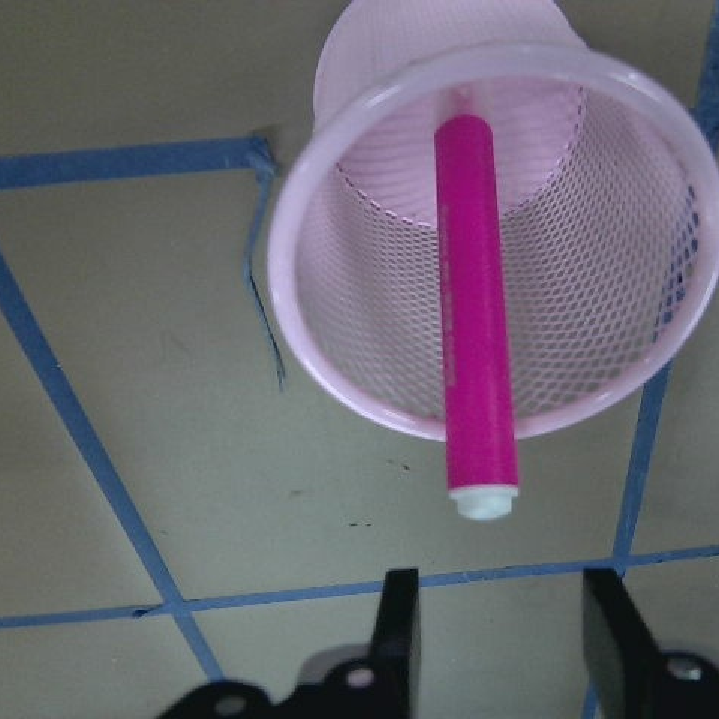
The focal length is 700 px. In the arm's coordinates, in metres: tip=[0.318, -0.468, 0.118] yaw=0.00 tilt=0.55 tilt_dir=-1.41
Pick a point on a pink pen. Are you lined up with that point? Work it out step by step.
Pink pen: at (481, 442)
Where the gripper would land: (445, 307)
Gap right in the image: about -0.003 m
Gap up in the image: about 0.040 m, after correcting for the viewing angle (in raw pixels, the point is below the landing spot)
Image right, in the arm's axes = (cos(yaw), sin(yaw)) = (cos(0.00), sin(0.00)) = (1.000, 0.000)
Image up, in the arm's axes = (-sin(yaw), cos(yaw)) = (0.000, 1.000)
Move = gap right * image right + gap up * image up = -0.003 * (1.000, 0.000) + 0.040 * (0.000, 1.000) = (-0.003, 0.040) m
New position = tip + move = (0.318, -0.468) + (-0.003, 0.040) = (0.315, -0.428) m
Distance to move = sqrt((-0.003)^2 + 0.040^2) = 0.040 m
Lined up (within 0.02 m)? 0.040 >= 0.02, so no
